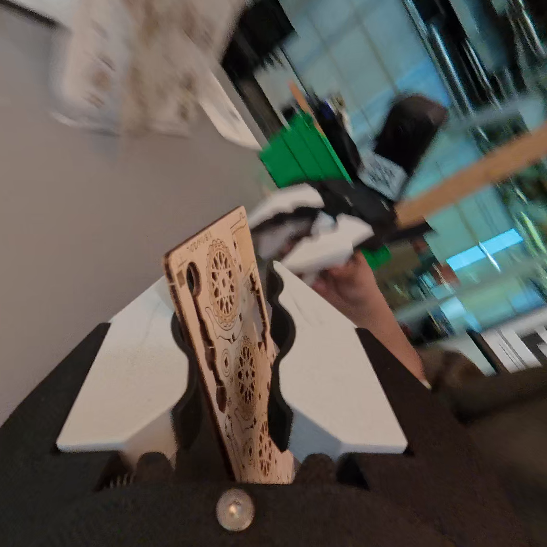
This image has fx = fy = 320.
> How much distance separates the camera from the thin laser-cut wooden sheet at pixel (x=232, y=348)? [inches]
4.8 inches
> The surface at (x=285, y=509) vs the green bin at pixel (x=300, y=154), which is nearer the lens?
the surface at (x=285, y=509)
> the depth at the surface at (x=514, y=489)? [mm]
291 millimetres
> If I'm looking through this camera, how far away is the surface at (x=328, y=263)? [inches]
9.2 inches
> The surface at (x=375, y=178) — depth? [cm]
31.4 centimetres
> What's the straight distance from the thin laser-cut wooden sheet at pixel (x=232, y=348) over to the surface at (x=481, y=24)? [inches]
231.8 inches
